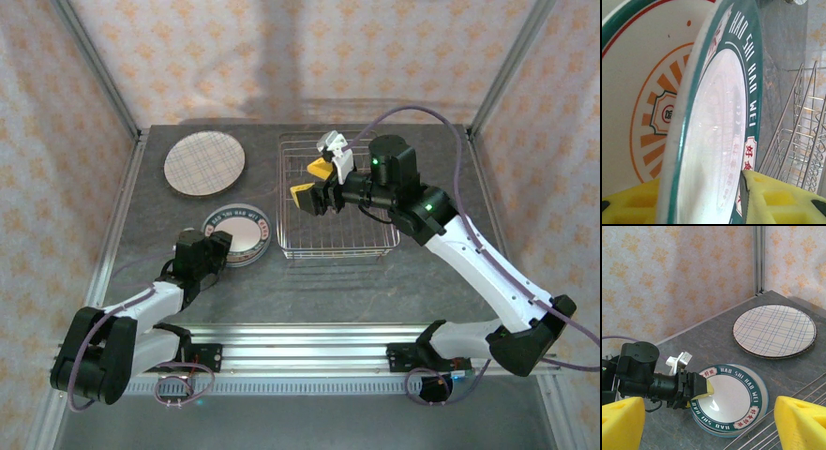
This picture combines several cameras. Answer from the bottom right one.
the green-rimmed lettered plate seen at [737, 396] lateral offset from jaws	right 0.07 m
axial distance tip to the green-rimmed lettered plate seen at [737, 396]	0.28 m
